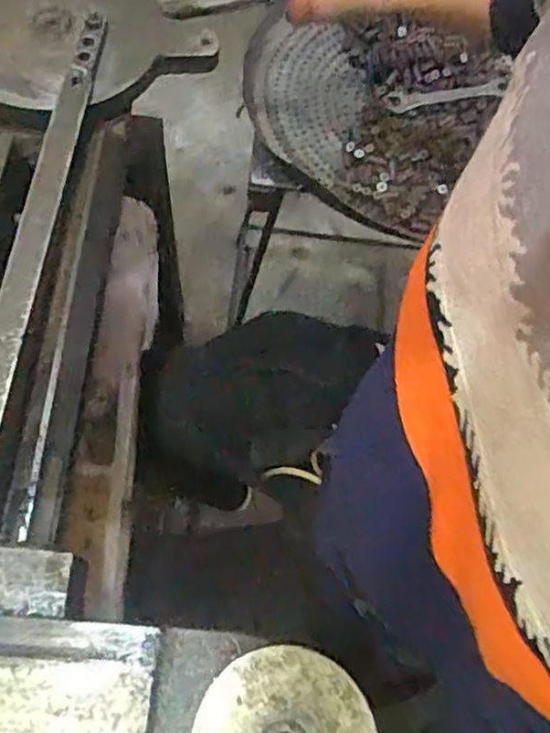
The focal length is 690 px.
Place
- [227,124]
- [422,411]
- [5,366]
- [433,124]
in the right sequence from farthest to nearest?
[227,124], [433,124], [5,366], [422,411]

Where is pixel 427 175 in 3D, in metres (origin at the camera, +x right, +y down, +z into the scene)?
(0.166, -0.208, 0.741)

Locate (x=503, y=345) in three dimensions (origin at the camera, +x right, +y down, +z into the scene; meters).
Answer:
(0.090, -0.008, 0.274)

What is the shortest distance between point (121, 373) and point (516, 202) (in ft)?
1.439

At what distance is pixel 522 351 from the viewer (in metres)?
0.260

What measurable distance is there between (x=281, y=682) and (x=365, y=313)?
3.685 feet

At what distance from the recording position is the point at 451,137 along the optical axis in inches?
30.00

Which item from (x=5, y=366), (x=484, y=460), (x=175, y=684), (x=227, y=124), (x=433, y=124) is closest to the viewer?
(x=484, y=460)

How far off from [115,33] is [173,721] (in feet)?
1.747

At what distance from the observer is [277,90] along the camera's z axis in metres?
0.788

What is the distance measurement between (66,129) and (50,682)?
39.6cm

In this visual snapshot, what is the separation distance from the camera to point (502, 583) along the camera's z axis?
0.289 m

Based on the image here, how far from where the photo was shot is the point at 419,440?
0.371 m

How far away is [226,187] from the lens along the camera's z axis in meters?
1.509

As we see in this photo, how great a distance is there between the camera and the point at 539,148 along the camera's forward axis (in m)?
0.263

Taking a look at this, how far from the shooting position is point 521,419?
26.7 cm

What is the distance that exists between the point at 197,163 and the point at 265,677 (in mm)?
1254

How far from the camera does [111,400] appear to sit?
2.039ft

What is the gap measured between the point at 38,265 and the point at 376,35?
0.547 metres

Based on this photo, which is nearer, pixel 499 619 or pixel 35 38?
pixel 499 619

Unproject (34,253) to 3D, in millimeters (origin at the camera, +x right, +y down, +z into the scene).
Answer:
(-178, -83, 496)

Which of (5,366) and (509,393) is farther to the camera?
(5,366)
